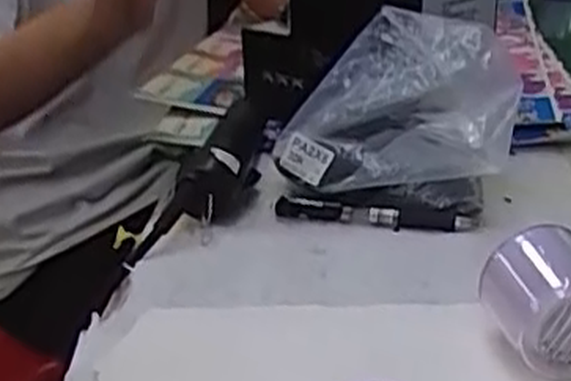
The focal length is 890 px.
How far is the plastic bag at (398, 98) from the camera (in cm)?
63.5
